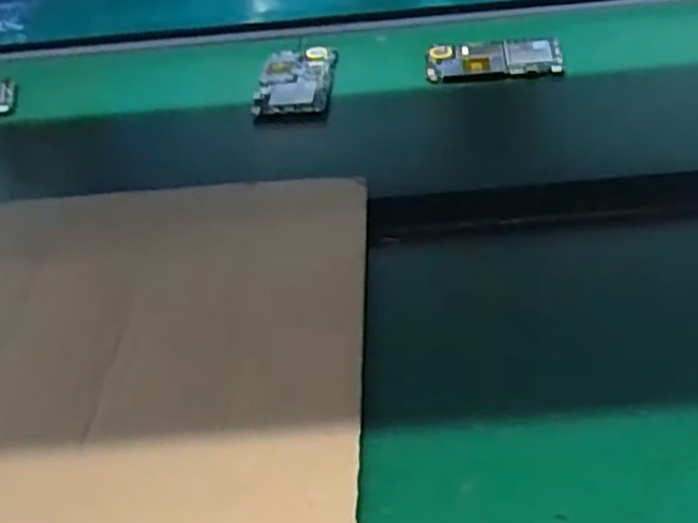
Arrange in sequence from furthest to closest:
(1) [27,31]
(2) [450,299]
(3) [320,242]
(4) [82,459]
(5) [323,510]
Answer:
(1) [27,31] > (3) [320,242] > (2) [450,299] > (4) [82,459] > (5) [323,510]

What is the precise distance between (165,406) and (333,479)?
111mm

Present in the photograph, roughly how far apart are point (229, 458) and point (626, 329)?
262mm

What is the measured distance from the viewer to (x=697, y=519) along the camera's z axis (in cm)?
34.5

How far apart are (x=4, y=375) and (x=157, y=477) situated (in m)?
0.125

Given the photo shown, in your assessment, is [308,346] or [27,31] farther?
[27,31]

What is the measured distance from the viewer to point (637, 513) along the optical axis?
13.86 inches

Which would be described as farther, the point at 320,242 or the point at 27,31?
the point at 27,31

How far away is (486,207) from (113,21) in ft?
1.983

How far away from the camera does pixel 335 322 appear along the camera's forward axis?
46.2cm

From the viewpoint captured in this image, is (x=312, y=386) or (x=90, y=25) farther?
(x=90, y=25)

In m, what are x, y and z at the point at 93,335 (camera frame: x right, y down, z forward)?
(-0.155, 0.046, 0.474)

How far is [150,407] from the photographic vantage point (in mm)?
430

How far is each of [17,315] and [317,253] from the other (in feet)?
0.636

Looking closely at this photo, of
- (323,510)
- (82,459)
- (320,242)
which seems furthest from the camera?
(320,242)

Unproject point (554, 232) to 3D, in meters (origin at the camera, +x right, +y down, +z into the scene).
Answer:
(0.142, -0.020, 0.512)

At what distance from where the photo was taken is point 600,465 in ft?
1.212

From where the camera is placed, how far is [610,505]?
1.170ft

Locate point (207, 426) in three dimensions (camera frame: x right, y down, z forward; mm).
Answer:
(-77, 90, 418)

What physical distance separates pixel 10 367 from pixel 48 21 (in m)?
0.546

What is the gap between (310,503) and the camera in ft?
1.218

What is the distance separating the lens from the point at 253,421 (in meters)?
0.415

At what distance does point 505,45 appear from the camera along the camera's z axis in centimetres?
70.8
